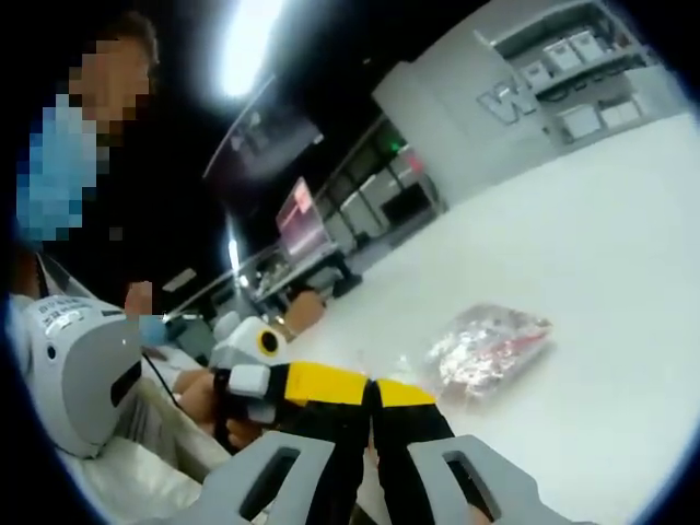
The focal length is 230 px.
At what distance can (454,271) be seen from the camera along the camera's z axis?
0.326 metres

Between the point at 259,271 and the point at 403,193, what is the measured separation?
325.9 cm

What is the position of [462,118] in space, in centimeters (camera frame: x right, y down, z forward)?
(121.7, -191.2, 225.1)

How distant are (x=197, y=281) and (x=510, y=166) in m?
5.705

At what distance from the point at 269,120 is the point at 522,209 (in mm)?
792

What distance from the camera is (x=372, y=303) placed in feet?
1.389

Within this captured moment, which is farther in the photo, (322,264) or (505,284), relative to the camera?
(322,264)

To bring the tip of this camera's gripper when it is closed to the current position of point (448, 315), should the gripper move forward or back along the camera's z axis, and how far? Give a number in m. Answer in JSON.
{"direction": "forward", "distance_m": 0.096}

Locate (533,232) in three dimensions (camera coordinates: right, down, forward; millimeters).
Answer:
(237, -55, 261)

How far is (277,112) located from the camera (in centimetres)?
60.2

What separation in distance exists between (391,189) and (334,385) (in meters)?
3.952

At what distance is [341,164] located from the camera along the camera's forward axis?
13.278ft

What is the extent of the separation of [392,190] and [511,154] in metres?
2.090

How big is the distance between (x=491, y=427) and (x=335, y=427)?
0.270ft

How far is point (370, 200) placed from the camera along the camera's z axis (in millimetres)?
4114

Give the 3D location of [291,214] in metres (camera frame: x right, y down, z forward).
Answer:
(-0.277, -0.213, 0.827)

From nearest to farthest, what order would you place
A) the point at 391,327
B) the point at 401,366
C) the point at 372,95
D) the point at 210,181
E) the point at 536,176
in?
1. the point at 401,366
2. the point at 391,327
3. the point at 536,176
4. the point at 210,181
5. the point at 372,95

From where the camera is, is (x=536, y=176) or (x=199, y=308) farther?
(x=199, y=308)

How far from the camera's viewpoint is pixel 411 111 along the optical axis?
2.513 meters

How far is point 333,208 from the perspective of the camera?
4752 millimetres

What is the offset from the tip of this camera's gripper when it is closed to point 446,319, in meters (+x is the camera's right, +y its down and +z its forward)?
(0.070, -0.007, 0.090)

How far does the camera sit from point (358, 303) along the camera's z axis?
0.480m

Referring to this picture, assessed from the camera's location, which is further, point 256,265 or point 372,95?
point 256,265

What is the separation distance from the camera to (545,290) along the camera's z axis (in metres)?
0.150

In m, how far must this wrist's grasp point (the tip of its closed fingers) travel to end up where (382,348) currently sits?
0.119

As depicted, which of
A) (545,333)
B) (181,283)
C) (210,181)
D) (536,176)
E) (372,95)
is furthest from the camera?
(181,283)

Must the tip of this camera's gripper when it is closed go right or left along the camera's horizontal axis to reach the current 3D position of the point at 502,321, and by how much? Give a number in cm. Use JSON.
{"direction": "right", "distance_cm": 7.2}
